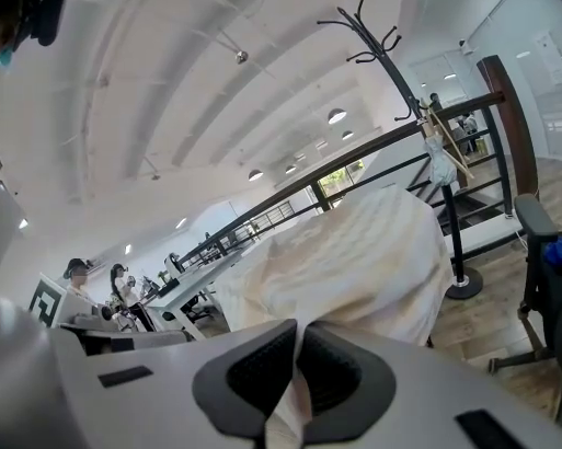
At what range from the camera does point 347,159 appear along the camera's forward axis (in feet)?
3.405

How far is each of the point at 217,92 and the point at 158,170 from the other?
8.274 ft

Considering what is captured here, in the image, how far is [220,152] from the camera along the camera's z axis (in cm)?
503.1

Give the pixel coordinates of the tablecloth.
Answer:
(350, 257)

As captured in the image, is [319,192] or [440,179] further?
[319,192]

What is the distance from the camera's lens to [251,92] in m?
3.435

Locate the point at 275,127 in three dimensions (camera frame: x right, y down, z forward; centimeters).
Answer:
(-21.8, -312.0, 502.4)

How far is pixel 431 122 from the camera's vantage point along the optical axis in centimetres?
50.2

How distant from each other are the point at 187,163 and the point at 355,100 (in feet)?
18.370

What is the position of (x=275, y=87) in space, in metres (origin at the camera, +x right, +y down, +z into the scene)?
(-0.204, -3.411, 3.551)

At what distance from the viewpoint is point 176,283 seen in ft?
5.258

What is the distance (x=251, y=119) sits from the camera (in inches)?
171.17

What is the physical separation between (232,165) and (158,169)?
2.570 meters

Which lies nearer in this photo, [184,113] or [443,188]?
[443,188]

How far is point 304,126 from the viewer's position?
17.743ft

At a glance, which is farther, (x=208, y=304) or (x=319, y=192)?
(x=208, y=304)

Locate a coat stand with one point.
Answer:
[383, 61]

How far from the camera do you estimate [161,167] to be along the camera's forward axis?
158.02 inches

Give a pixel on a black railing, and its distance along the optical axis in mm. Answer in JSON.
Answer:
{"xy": [385, 140], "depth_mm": 891}

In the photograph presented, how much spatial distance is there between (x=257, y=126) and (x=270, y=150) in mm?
1441
